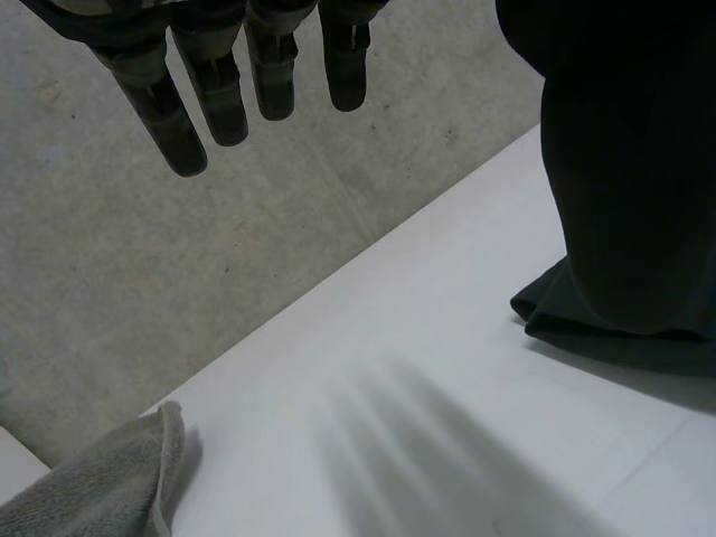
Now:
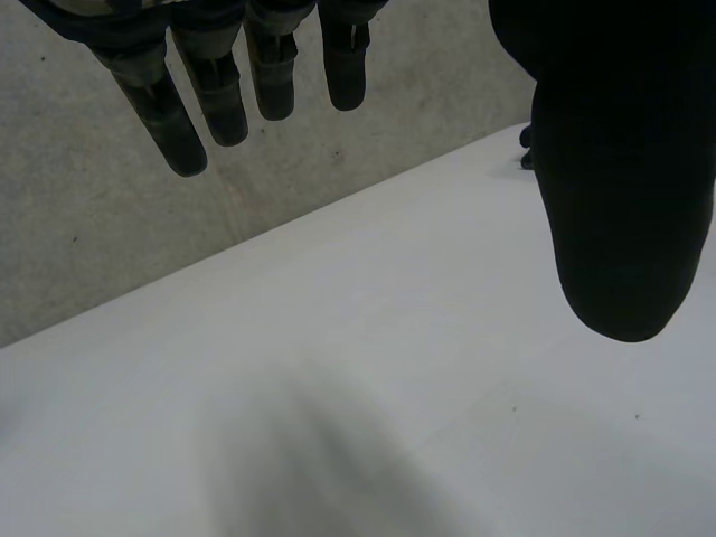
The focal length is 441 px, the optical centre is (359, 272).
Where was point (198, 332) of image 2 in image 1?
[367, 331]
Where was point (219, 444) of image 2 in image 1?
[440, 432]
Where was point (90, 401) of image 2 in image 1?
[283, 411]
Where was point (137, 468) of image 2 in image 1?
[358, 467]
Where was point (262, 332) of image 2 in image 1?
[437, 317]
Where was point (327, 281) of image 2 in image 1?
[488, 254]
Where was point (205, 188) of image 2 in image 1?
[330, 197]
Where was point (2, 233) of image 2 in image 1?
[170, 275]
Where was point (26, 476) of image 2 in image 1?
[251, 486]
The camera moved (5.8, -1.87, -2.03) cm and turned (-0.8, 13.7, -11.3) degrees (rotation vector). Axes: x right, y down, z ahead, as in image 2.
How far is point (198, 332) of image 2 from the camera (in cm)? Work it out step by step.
Match in image 1: (367, 331)
Lens distortion: small
Corrected for the turn = (367, 331) rotated by (0.8, -13.7, 11.3) degrees = (249, 316)
Shift in x = 249 - 198 = 51 px
Pixels from centre = 249 - 359 = -110 px
Depth = (focal length · move right - pixels from centre · move ahead) / shift = (441 · 5.8 - (-110) · (-2.03)) / 51 = (2557.8 - 223.3) / 51 = 2334.5 / 51 = 45.8 cm
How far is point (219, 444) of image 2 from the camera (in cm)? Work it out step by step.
Match in image 1: (440, 432)
Lens distortion: small
Corrected for the turn = (440, 432) rotated by (0.8, -13.7, 11.3) degrees = (302, 426)
Shift in x = 302 - 219 = 83 px
Pixels from centre = 302 - 359 = -57 px
Depth = (focal length · move right - pixels from centre · move ahead) / shift = (441 · 5.8 - (-57) · (-2.03)) / 83 = (2557.8 - 115.71) / 83 = 2442.09 / 83 = 29.4 cm
